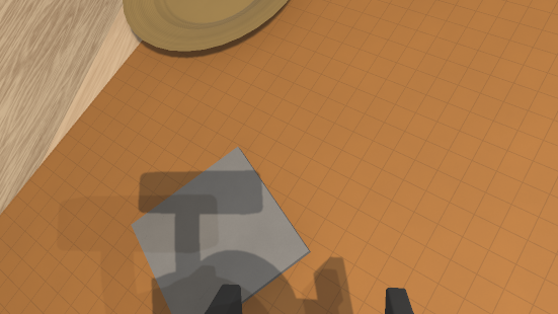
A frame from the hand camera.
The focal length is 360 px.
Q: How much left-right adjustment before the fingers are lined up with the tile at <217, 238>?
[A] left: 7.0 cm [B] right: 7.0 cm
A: A
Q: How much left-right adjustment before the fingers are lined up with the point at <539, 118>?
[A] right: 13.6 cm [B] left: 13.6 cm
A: A
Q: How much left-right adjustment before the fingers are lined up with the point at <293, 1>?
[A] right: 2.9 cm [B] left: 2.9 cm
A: B
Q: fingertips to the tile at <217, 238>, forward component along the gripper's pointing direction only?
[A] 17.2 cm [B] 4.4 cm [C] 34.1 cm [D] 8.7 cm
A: D
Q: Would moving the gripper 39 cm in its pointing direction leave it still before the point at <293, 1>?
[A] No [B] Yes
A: A
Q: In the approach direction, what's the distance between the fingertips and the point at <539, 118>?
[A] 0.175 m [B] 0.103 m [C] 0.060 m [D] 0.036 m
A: B
